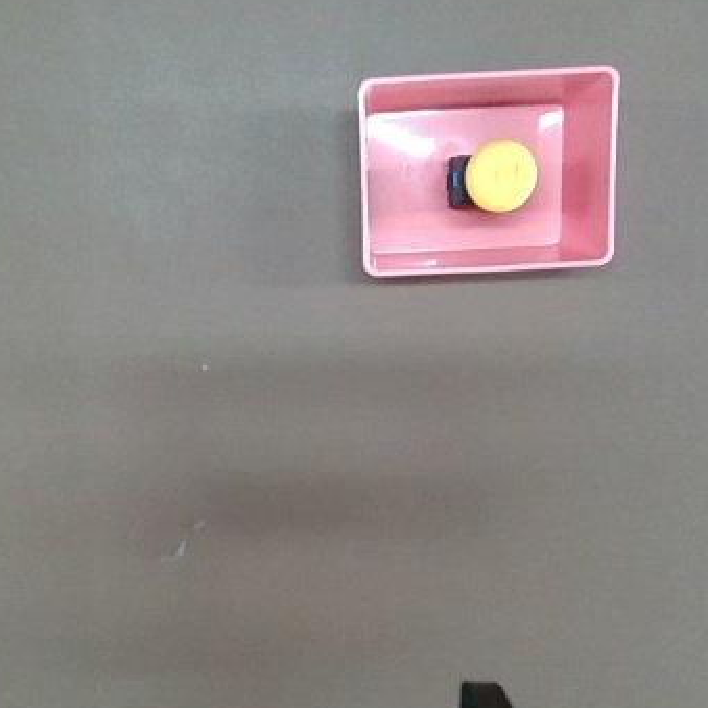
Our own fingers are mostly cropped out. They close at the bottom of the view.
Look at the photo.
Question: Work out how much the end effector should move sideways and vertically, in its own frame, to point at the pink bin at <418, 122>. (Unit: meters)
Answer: To center the pink bin at <418, 122> on the tool axis, the gripper moves 0.101 m right and 0.200 m up.

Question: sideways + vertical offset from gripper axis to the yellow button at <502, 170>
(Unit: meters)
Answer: The gripper should go 0.135 m right and 0.158 m up.

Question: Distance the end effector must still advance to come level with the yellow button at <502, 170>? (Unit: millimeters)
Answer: Close to 300 mm.

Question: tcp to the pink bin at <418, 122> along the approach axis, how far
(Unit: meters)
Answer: Approx. 0.376 m.

